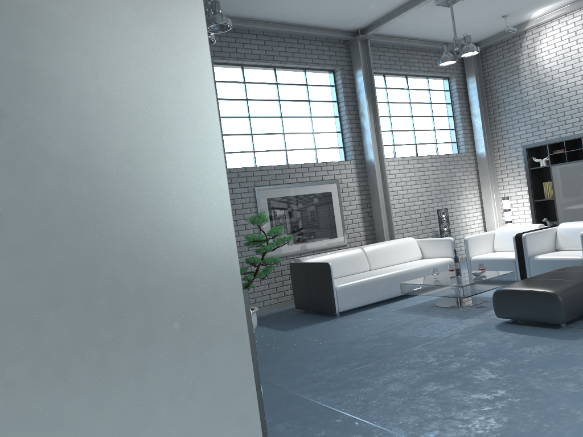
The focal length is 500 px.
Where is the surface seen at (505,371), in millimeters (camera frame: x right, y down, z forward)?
(1461, 1042, 3441)

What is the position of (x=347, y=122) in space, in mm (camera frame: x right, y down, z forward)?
(879, -1528, 7996)

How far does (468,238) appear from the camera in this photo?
689 centimetres

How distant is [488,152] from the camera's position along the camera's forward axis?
9.56 m

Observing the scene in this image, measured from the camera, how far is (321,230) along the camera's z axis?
7540 millimetres

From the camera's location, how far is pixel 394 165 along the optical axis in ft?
27.9

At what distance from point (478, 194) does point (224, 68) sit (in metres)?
5.45

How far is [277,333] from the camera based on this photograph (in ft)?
18.1

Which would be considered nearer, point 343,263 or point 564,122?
point 343,263

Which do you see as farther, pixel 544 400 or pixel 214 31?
pixel 214 31

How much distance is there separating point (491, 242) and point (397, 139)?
2.59m

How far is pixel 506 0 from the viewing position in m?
7.49

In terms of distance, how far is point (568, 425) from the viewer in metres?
2.56

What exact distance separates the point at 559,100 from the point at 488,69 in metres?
1.55

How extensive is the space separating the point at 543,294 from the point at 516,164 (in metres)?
5.57

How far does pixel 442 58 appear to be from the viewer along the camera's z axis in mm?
7205

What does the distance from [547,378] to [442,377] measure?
658 mm

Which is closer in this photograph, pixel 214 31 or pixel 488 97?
pixel 214 31

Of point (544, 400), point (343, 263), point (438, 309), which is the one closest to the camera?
point (544, 400)

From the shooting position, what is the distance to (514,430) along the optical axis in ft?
8.47

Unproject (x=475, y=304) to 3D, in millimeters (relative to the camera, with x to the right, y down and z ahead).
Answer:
(2045, 951, 5606)

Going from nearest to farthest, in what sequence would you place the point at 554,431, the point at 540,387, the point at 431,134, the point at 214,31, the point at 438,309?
1. the point at 554,431
2. the point at 540,387
3. the point at 214,31
4. the point at 438,309
5. the point at 431,134

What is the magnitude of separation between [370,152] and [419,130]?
176cm
